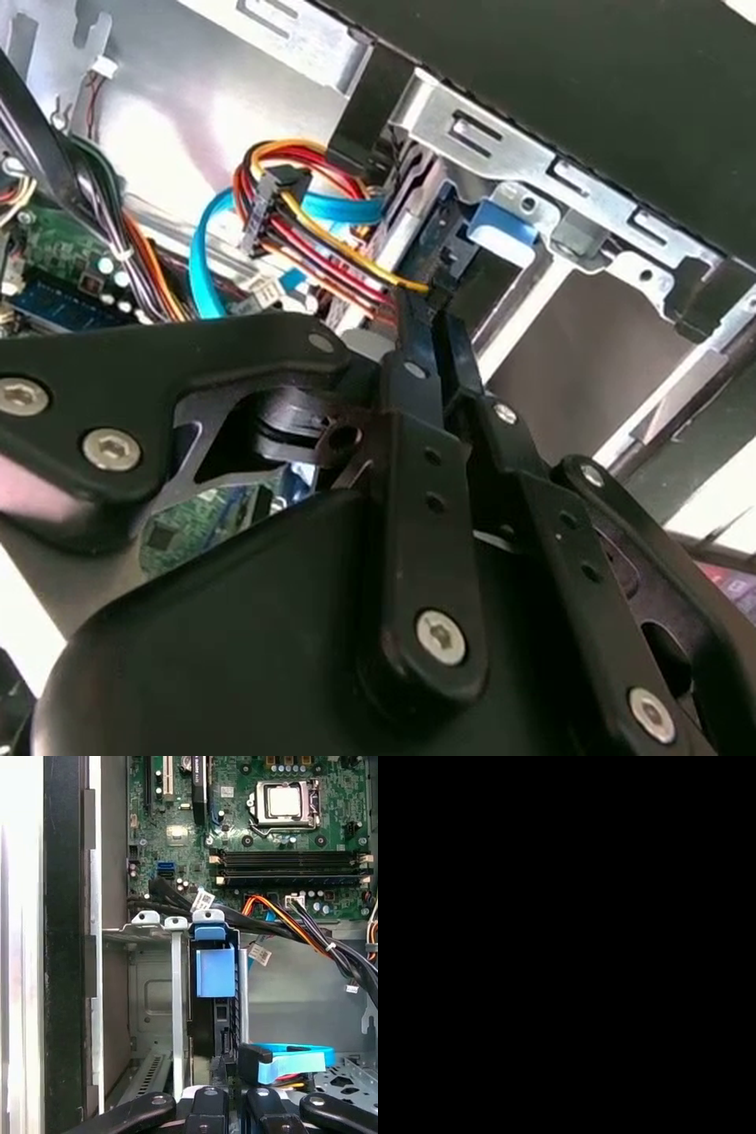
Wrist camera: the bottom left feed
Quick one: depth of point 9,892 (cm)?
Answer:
33.9 cm
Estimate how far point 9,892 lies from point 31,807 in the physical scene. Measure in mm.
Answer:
92 mm
